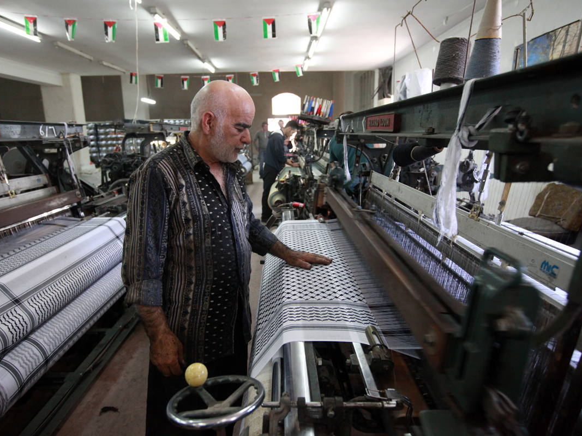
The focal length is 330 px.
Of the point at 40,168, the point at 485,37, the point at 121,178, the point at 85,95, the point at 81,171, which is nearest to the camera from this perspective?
the point at 485,37

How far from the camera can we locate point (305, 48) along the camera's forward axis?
29.9 feet

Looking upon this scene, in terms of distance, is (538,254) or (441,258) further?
(441,258)

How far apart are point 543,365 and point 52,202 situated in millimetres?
3956

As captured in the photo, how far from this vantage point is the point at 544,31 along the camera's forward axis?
432 cm

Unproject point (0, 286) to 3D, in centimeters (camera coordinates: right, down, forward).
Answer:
(-173, 41, 188)

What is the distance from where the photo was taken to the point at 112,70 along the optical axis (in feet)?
37.5

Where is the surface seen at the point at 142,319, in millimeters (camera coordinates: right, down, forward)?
(-597, 406, 1287)

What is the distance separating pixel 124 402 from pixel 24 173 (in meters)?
3.05

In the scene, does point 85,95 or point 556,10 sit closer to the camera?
point 556,10

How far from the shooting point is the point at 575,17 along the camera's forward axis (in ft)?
12.6

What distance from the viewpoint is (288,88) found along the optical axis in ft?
51.1

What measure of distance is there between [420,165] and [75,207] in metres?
4.13

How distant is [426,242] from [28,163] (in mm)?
4247

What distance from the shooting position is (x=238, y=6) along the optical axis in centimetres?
591

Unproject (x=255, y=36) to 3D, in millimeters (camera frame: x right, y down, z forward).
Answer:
(-879, -4379, 7848)

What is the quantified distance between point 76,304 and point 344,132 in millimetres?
2442

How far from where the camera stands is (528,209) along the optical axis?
4444 millimetres

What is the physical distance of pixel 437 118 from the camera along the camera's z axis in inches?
48.1

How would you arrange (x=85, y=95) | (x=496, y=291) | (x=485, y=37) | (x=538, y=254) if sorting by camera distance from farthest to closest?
(x=85, y=95) > (x=485, y=37) > (x=538, y=254) > (x=496, y=291)

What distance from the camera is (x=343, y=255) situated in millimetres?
1922

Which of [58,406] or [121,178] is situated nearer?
[58,406]

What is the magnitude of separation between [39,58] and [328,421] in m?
12.3
